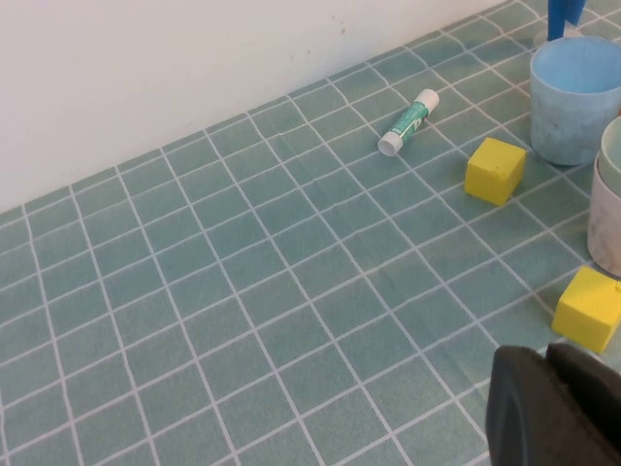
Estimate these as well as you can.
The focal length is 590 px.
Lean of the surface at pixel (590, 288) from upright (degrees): 89°
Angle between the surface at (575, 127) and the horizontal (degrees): 80°
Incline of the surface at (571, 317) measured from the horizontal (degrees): 90°
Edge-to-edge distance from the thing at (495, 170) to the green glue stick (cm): 7.3 centimetres
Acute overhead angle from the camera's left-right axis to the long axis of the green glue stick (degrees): 50°
